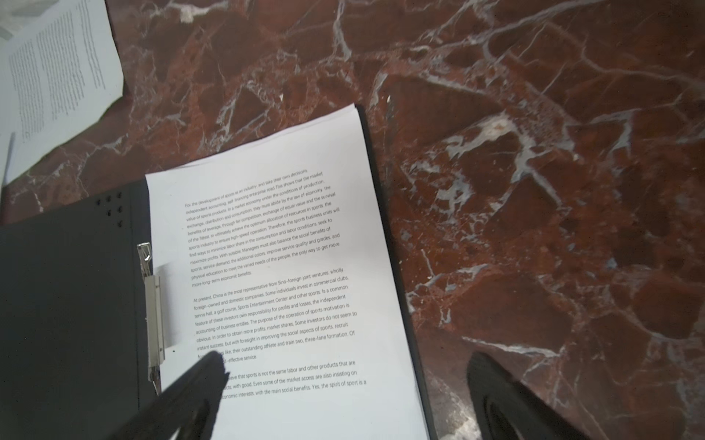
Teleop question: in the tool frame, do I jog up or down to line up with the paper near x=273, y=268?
Down.
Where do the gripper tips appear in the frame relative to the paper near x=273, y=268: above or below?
Below.
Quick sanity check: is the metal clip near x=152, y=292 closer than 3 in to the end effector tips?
Nope.
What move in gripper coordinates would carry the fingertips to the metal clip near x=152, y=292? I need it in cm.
Left: 16.0 cm, down: 5.8 cm, forward: 10.4 cm.
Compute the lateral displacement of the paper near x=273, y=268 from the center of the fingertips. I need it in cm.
Left: 5.8 cm.
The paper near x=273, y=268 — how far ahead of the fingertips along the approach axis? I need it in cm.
Approximately 11.2 cm.
